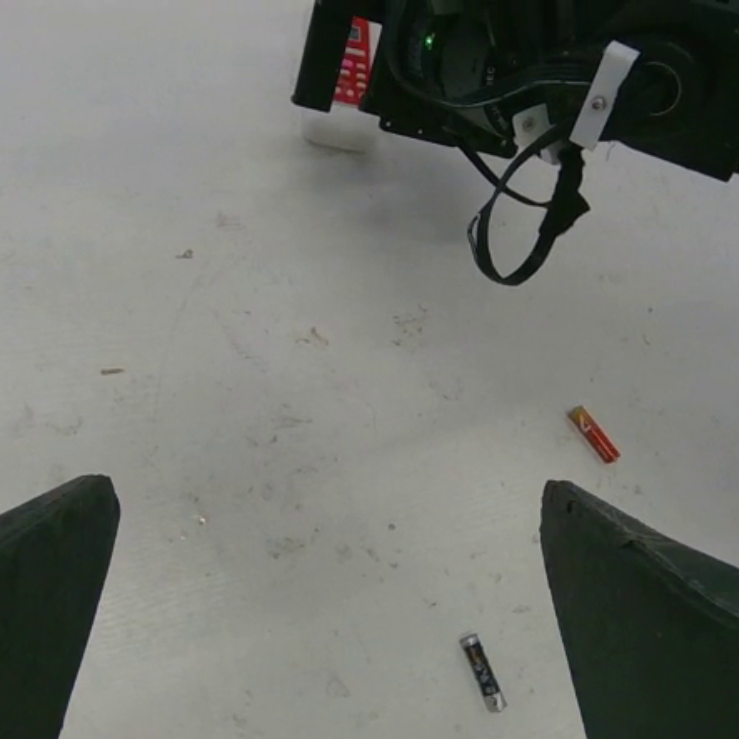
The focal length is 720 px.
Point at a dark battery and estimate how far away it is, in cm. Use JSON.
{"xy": [482, 669], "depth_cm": 40.4}
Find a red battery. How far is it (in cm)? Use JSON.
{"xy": [596, 434], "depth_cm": 48.4}
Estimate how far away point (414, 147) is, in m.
0.547
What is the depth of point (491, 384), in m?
0.485
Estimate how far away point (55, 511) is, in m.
0.120
